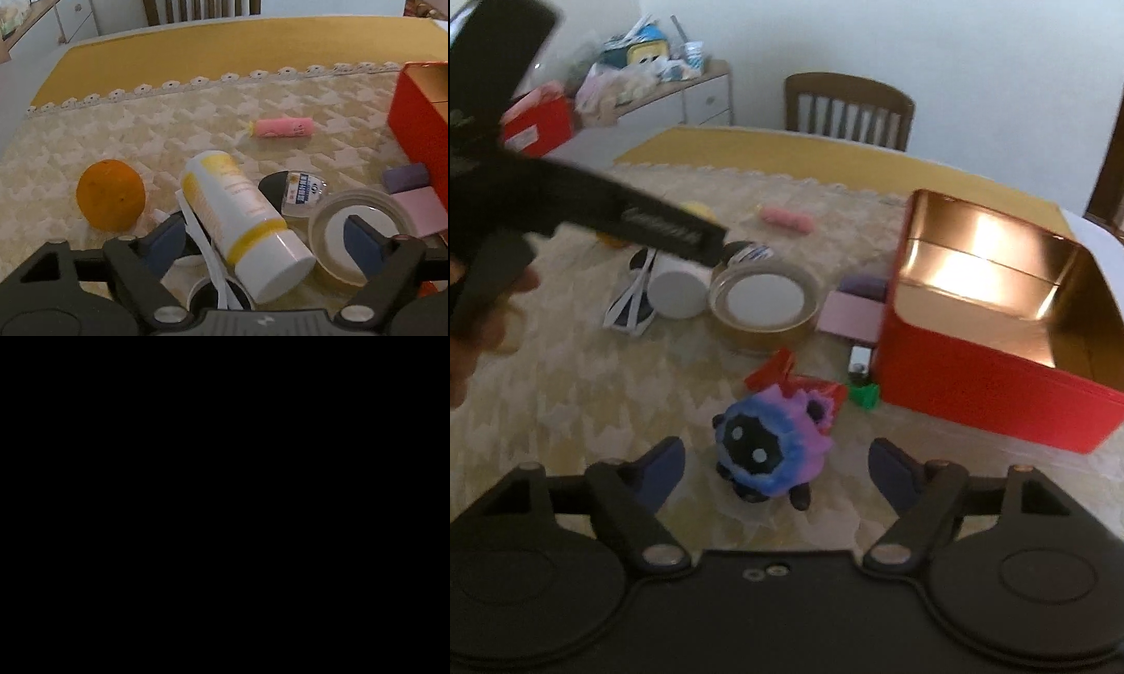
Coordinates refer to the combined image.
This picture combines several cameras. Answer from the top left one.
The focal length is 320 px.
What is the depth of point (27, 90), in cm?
39.1
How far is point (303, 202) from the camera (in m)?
0.230
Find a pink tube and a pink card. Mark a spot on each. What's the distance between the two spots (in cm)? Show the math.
Pink tube: pixel (282, 129), depth ≈ 29.4 cm
Pink card: pixel (421, 214), depth ≈ 22.3 cm
Offset across the image ≈ 12.6 cm
Depth offset = 29.4 - 22.3 = 7.1 cm
Straight-line distance = sqrt(offset across the image^2 + depth offset^2) = sqrt(12.6^2 + 7.1^2) = 14.5 cm
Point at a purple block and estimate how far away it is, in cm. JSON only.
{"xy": [404, 178], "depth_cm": 24.6}
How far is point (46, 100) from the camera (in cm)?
36.3
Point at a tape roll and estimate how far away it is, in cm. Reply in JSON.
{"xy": [329, 268], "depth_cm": 18.6}
